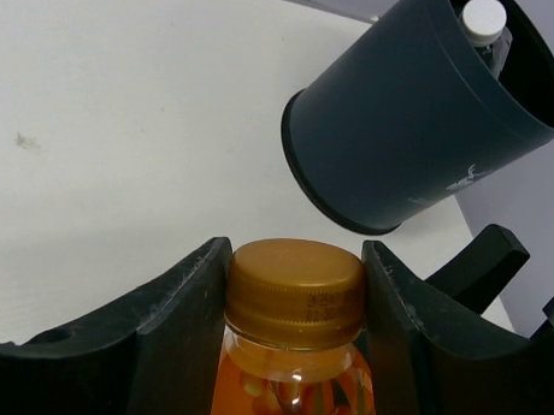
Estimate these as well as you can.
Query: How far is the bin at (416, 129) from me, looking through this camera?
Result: The depth of the bin at (416, 129) is 45.8 centimeters.
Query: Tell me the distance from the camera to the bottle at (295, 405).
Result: The camera is separated from the bottle at (295, 405) by 12.3 centimeters.
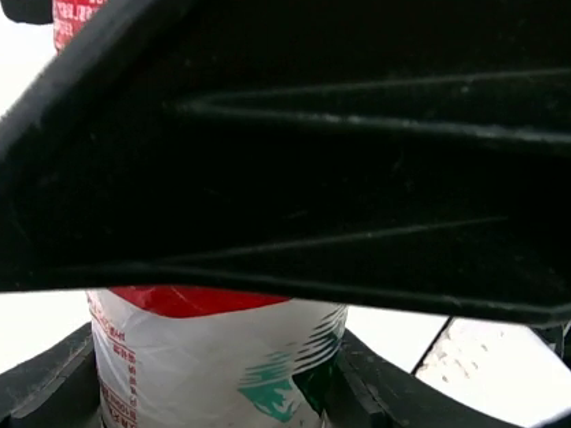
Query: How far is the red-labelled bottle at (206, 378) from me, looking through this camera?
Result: The depth of the red-labelled bottle at (206, 378) is 8.6 centimeters.
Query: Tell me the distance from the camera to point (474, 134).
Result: The camera is separated from point (474, 134) by 5.6 centimeters.
